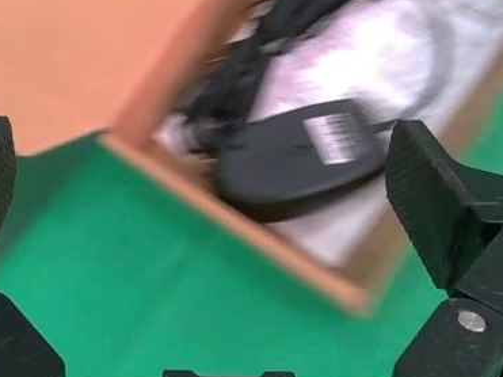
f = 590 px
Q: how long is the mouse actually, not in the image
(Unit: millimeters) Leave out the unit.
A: 99
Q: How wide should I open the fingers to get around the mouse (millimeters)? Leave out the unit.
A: 53
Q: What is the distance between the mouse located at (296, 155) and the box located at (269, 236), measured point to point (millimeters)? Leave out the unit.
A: 50
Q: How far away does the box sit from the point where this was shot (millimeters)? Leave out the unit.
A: 325
